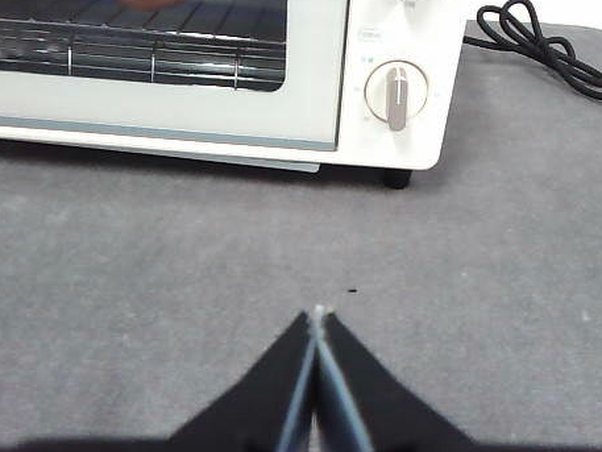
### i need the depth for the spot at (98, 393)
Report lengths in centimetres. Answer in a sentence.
The camera depth at the spot at (98, 393) is 25.9 cm.

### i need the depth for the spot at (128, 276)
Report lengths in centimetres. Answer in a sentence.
The camera depth at the spot at (128, 276) is 32.1 cm.

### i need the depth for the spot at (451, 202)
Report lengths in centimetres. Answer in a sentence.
The camera depth at the spot at (451, 202) is 39.9 cm.

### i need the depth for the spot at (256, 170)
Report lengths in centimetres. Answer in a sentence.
The camera depth at the spot at (256, 170) is 41.6 cm.

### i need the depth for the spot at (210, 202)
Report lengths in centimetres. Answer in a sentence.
The camera depth at the spot at (210, 202) is 38.2 cm.

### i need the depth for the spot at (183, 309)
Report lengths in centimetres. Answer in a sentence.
The camera depth at the spot at (183, 309) is 30.2 cm.

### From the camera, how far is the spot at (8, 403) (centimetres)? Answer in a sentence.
From the lens, the spot at (8, 403) is about 25.3 cm away.

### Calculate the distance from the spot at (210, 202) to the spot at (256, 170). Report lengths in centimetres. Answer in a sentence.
The Euclidean distance from the spot at (210, 202) to the spot at (256, 170) measures 4.9 cm.

